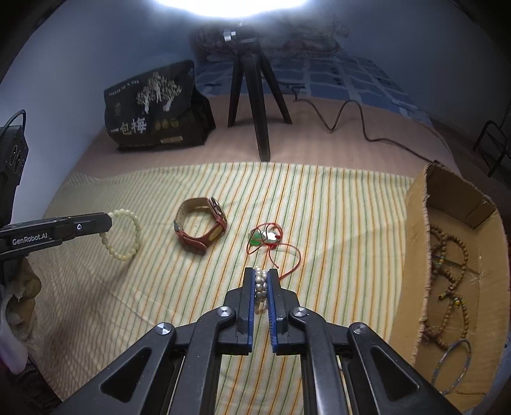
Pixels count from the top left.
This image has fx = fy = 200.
[INFO] depth reading for the tripod @ (251, 61): 0.193 m
[INFO] the striped cloth or the black bag farther away: The black bag
